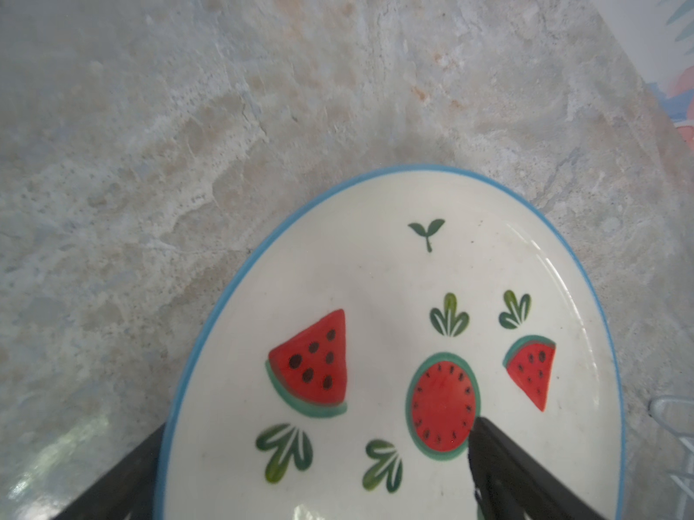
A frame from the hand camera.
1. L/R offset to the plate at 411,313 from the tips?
Right 3.7 cm.
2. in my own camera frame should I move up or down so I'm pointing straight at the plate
Up.
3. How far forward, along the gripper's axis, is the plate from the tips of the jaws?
4.0 cm.
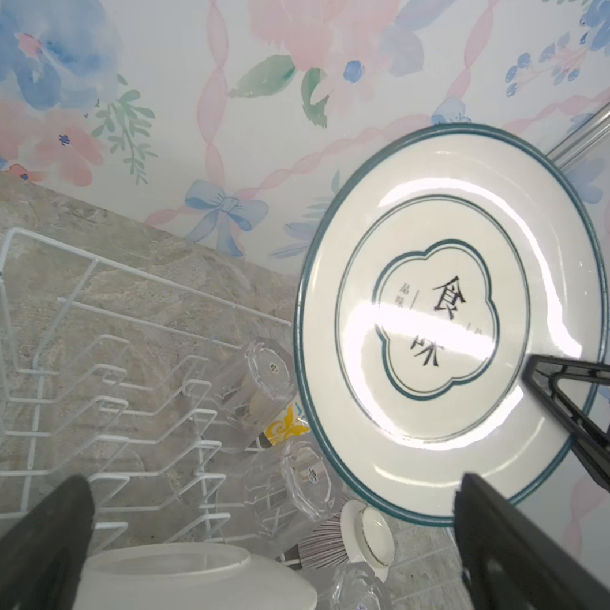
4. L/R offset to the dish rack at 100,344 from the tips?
Left 17.7 cm.
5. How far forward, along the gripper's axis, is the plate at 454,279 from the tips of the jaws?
11.3 cm.
